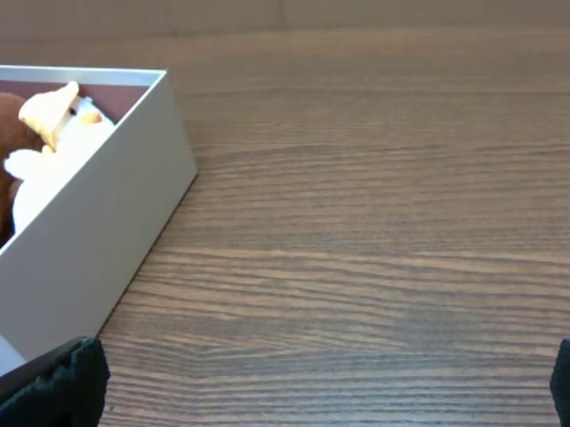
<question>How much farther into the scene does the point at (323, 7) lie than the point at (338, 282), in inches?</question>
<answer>About 10.8in</answer>
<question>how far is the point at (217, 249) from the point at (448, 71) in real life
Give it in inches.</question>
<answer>About 12.3in</answer>
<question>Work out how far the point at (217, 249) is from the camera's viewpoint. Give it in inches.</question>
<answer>About 13.0in</answer>
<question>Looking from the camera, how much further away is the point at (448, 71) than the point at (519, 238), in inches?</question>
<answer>About 6.8in</answer>
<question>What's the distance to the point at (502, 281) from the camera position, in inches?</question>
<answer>About 11.1in</answer>
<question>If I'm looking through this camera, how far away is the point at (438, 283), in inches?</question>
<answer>About 11.3in</answer>
